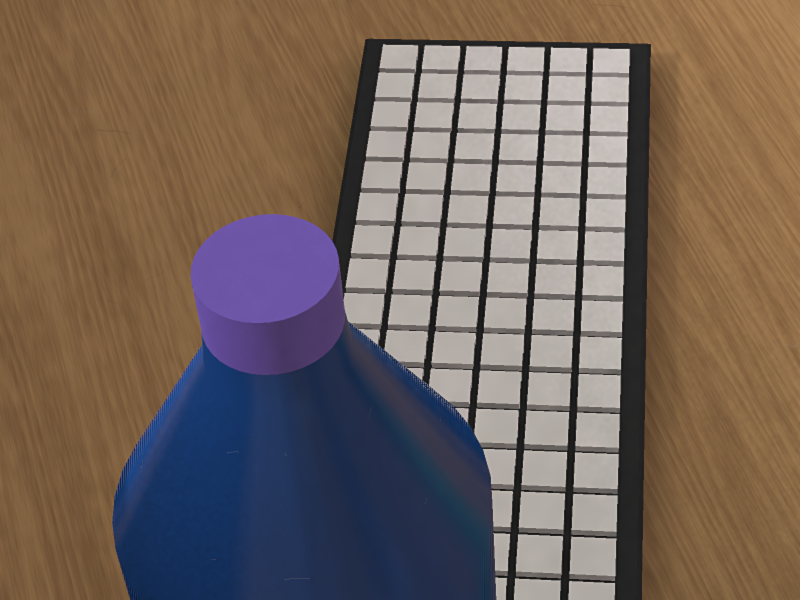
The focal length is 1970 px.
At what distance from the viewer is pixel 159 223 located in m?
0.846

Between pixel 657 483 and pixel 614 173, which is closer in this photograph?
pixel 657 483

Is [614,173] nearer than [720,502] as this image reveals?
No

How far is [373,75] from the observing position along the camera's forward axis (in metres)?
0.881

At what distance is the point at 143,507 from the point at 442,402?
0.073 m

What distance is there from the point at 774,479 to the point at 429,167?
0.203m

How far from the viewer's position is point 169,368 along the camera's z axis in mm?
791

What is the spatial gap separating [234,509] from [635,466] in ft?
1.101

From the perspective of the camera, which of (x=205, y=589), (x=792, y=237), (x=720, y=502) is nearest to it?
(x=205, y=589)

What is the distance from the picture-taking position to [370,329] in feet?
2.544

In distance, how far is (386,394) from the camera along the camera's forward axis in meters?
0.421

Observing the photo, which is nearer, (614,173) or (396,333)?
(396,333)

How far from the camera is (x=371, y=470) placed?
0.416 metres

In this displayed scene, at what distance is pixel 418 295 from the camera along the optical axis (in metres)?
0.786

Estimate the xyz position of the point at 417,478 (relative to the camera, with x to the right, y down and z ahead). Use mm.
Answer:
(4, 39, 426)

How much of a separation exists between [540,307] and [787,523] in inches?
5.12

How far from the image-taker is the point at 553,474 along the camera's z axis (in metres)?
0.723

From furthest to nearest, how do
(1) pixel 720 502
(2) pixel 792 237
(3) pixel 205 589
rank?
(2) pixel 792 237
(1) pixel 720 502
(3) pixel 205 589

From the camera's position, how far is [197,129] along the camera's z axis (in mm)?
885

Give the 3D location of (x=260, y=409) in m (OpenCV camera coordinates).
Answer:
(-0.029, 0.023, 0.405)

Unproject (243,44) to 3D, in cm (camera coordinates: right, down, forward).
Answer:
(-7.3, -12.0, 92.2)

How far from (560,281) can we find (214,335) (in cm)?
40.5

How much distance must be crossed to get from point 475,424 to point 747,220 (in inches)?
6.56
